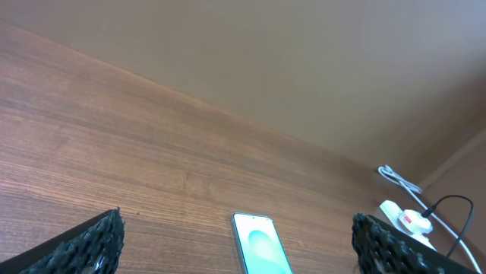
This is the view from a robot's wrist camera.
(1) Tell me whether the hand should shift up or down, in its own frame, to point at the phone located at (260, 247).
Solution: It's down in the gripper's frame.
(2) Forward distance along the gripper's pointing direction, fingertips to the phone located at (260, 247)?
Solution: Looks like 6.1 inches.
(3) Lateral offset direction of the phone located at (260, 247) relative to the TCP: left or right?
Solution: My answer: right.
